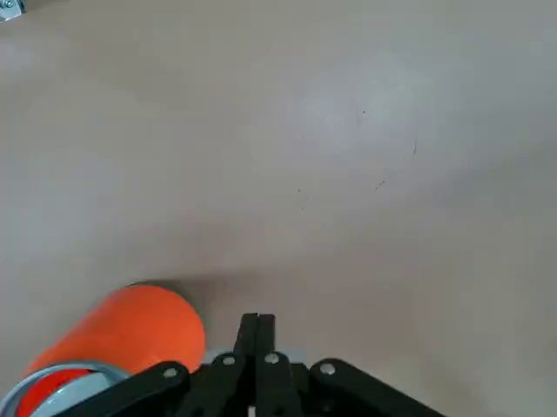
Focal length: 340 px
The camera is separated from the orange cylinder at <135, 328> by 39.2 cm.
